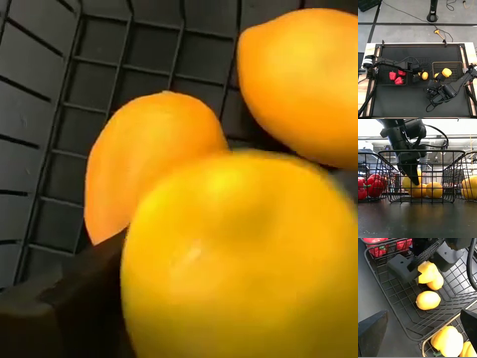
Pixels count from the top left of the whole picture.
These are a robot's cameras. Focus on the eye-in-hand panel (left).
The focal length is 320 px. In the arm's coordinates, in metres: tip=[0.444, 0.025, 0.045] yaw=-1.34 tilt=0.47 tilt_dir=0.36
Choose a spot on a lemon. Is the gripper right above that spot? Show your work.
Lemon: at (253, 260)
Going straight down, the gripper lands at: (249, 237)
Error right in the image ≈ 0.000 m
Error up in the image ≈ -0.003 m
Image right, in the arm's axes = (cos(yaw), sin(yaw)) = (cos(-1.34), sin(-1.34)) = (0.229, -0.973)
Image up, in the arm's axes = (-sin(yaw), cos(yaw)) = (0.973, 0.229)
Move = error right · image right + error up · image up = 0.000 · (0.229, -0.973) + (-0.003) · (0.973, 0.229) = (-0.003, -0.001) m
Target = tip + move = (0.444, 0.025) + (-0.003, -0.001) = (0.441, 0.024) m
Length of the move = √((-0.003)² + (-0.001)²) = 0.003 m
Lined up (within 0.02 m)? 0.003 < 0.02, so yes
